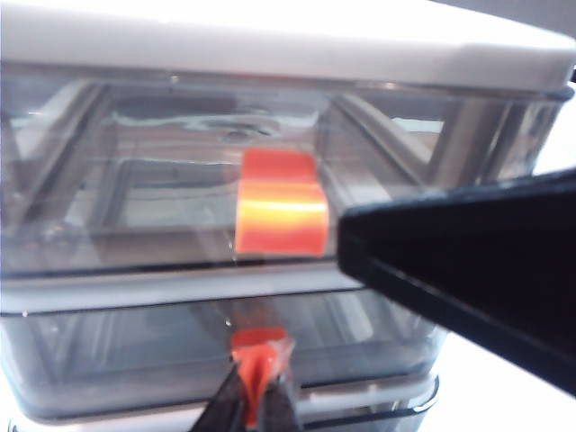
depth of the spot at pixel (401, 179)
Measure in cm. 9.5
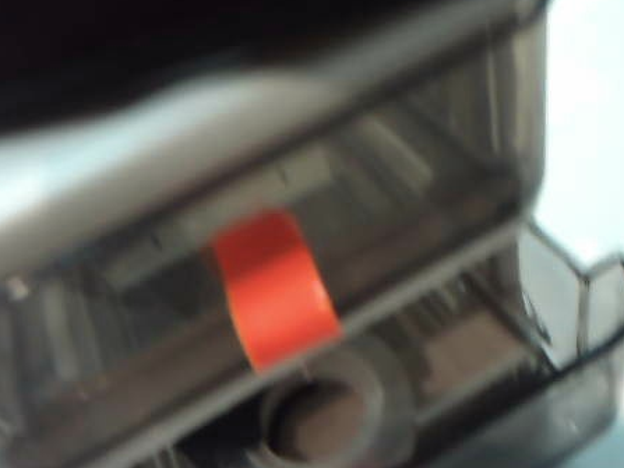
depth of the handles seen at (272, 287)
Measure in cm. 10.9
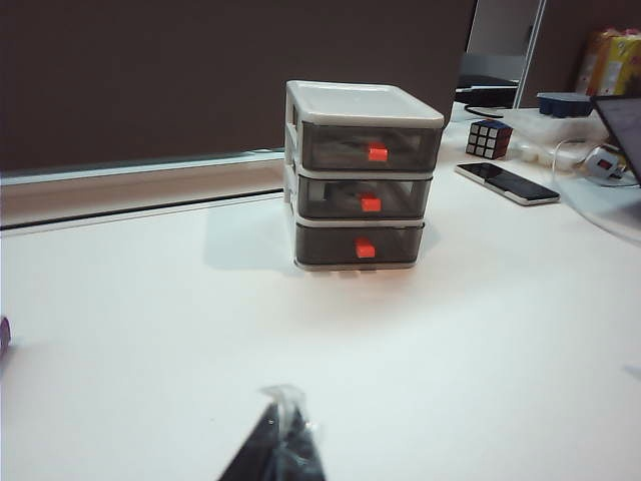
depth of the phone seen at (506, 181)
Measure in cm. 74.1
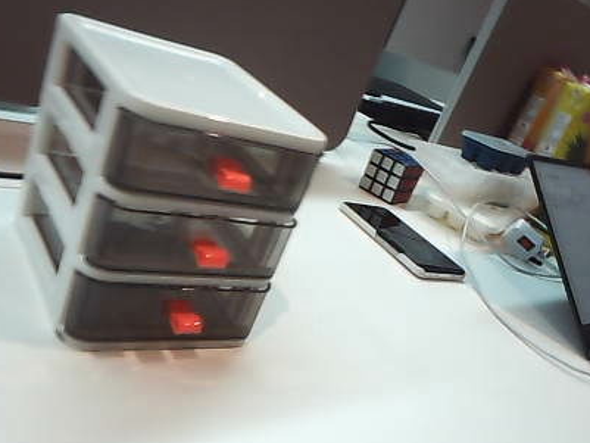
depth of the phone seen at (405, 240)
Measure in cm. 78.5
